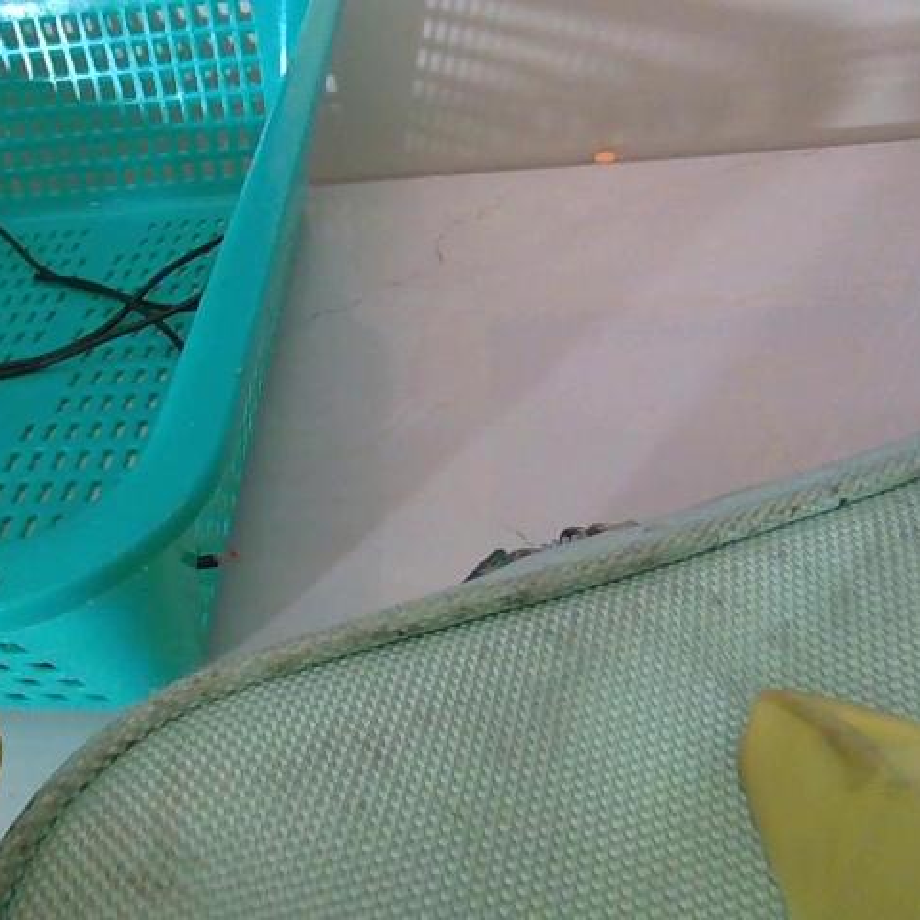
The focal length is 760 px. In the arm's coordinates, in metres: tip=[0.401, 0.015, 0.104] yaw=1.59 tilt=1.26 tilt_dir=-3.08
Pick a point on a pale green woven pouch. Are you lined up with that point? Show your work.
Pale green woven pouch: pixel (508, 746)
Going straight down, the gripper lands at: (372, 743)
Offset right in the image ≈ 0.017 m
Offset up in the image ≈ 0.000 m
Image right, in the arm's axes = (cos(yaw), sin(yaw)) = (cos(1.59), sin(1.59)) = (-0.019, 1.000)
Image up, in the arm's axes = (-sin(yaw), cos(yaw)) = (-1.000, -0.019)
Move = offset right × image right + offset up × image up = 0.017 × (-0.019, 1.000) + 0.000 × (-1.000, -0.019) = (0.000, 0.017) m
Target = tip + move = (0.401, 0.015) + (0.000, 0.017) = (0.401, 0.032) m
Length of the move = √(0.000² + 0.017²) = 0.017 m
Lined up (within 0.02 m)? 0.017 < 0.02, so yes
